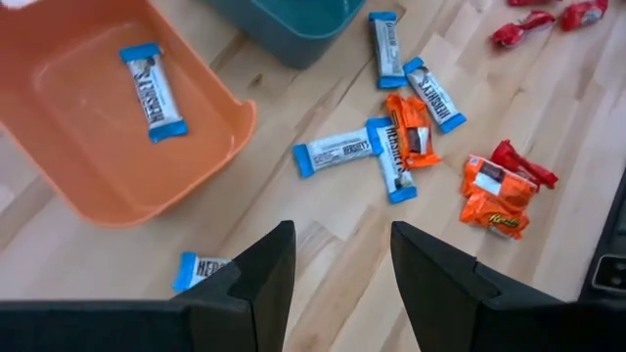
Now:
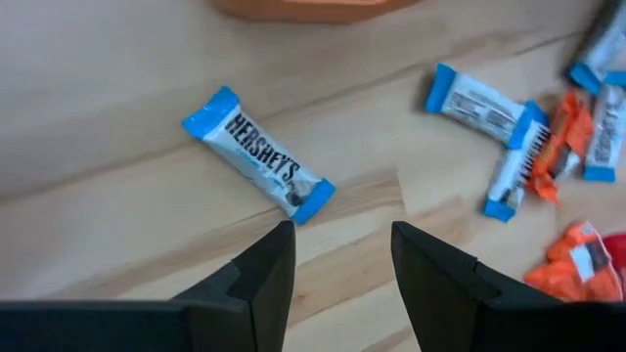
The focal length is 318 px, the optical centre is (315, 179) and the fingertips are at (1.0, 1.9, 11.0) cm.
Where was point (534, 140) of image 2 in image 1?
[389, 138]
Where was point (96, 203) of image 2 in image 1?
out of view
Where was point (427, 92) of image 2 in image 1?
[299, 167]
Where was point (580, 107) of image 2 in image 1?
[402, 100]
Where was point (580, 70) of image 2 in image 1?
[385, 80]
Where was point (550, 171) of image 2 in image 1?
[411, 150]
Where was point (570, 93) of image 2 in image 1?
[390, 96]
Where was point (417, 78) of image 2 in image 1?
[290, 160]
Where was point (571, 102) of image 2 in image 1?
[394, 101]
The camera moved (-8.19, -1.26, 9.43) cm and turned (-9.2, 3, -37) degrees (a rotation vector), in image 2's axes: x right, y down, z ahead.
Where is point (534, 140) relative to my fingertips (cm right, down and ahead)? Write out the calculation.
Match in image 1: (389, 138)
Lens distortion: small
Corrected for the turn = (389, 138) rotated by (9.2, -3, 37) degrees = (400, 138)
Shift in x = 400 - 534 = -134 px
Pixels from centre = 400 - 315 = 85 px
Depth = (focal length * move right - pixels from centre * move ahead) / shift = (318 * (-8.19) - 85 * 9.43) / (-134) = (-2604.42 - 801.55) / (-134) = -3405.97 / (-134) = 25.4 cm
Right of the camera ~ 17.7 cm
Down from the camera ~ -3.1 cm
Offset = (right, down, depth) - fingertips = (17.7, -3.1, 25.4) - (1.0, 1.9, 11.0) = (16.7, -5.0, 14.4) cm
Between the fingers? no
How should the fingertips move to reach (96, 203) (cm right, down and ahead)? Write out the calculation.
Match in image 1: out of view, so can't triangulate
Estimated depth ~ 17.5 cm
Right of the camera ~ -12.2 cm
Down from the camera ~ 1.4 cm
Offset = (right, down, depth) - fingertips = (-12.2, 1.4, 17.5) - (1.0, 1.9, 11.0) = (-13.2, -0.5, 6.5) cm
Between the fingers? no
